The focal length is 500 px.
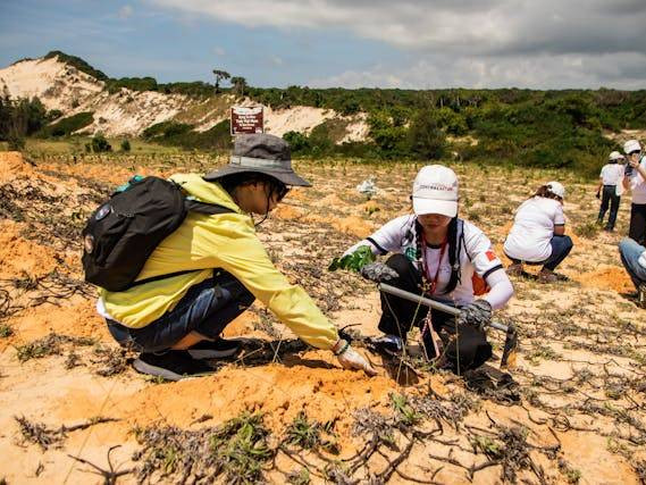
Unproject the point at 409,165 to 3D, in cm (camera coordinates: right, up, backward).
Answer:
(398, 356, -2284)

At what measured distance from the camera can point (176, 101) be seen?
43.1m

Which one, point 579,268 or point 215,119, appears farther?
point 215,119

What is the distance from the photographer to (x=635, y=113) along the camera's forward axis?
31.4 m

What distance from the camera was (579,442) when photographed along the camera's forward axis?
2344 millimetres

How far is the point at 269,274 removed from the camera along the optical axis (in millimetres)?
2170

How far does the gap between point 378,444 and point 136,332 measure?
1221mm

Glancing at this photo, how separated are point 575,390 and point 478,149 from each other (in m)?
26.1

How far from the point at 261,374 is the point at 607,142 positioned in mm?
28058

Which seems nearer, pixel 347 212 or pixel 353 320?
pixel 353 320

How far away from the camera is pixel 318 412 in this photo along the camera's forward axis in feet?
7.09

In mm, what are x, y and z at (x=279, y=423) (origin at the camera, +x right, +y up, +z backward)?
(-181, -760, -2091)

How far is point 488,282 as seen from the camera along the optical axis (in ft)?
8.69

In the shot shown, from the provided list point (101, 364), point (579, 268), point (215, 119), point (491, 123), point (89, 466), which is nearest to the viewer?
point (89, 466)

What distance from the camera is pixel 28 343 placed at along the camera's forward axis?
2924 mm

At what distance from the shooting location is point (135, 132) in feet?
136

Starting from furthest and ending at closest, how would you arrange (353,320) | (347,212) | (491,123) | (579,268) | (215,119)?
(215,119)
(491,123)
(347,212)
(579,268)
(353,320)

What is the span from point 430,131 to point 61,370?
25.9 m

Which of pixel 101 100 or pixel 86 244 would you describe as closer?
pixel 86 244

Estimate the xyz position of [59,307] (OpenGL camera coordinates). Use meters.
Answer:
(-1.82, -0.45, -3.44)

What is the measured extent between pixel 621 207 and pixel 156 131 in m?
35.2

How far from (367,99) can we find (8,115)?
78.7ft

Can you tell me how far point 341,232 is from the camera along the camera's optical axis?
7.23 meters
